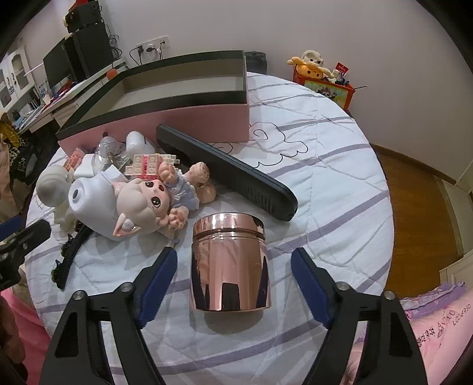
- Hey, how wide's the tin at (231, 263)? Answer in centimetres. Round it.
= 4
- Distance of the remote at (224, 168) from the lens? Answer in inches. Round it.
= 5
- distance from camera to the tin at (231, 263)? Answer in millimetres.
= 87
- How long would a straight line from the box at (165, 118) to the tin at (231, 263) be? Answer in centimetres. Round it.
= 15
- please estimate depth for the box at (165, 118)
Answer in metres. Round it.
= 0.16
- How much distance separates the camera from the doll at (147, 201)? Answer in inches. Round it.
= 4
